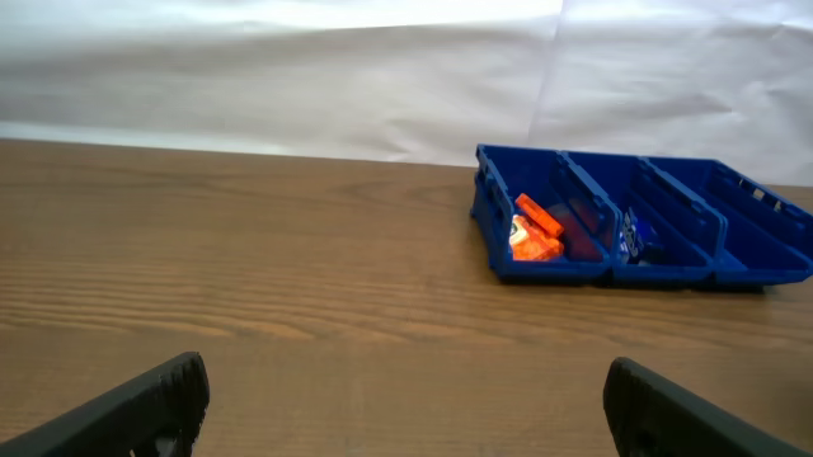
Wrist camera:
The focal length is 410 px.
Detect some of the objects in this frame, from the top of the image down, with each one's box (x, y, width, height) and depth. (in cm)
- blue plastic bin: [471, 145, 146, 138]; 39.3 cm
- blue plastic bin: [565, 152, 160, 132]; 39.7 cm
- blue plastic bin: [649, 157, 164, 129]; 40.5 cm
- orange snack packet: [516, 193, 48, 46]; 44.5 cm
- dark blue packet: [619, 207, 47, 58]; 42.4 cm
- orange snack packet: [509, 215, 55, 45]; 40.4 cm

